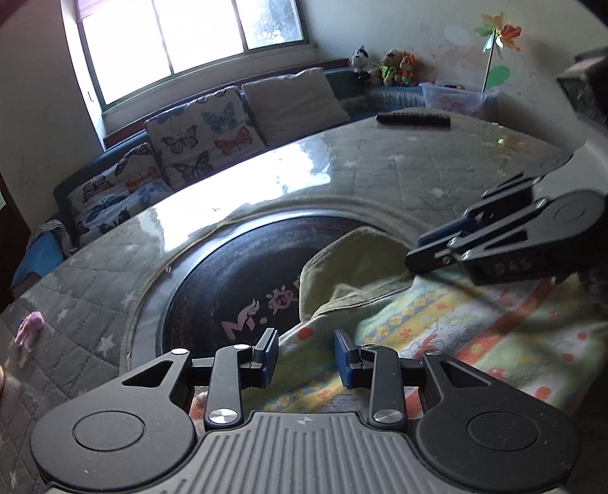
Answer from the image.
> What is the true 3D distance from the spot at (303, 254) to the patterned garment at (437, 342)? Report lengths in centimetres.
Approximately 15.4 cm.
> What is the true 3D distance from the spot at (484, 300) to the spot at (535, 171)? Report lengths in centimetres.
Approximately 10.4 cm.
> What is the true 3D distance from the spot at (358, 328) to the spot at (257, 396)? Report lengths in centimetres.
Approximately 7.3 cm.
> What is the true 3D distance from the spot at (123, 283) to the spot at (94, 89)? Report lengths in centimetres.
Approximately 246.9 cm.
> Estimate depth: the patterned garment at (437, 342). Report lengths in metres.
That's 0.138 m.
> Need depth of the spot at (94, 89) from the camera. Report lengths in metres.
It's about 1.490 m away.
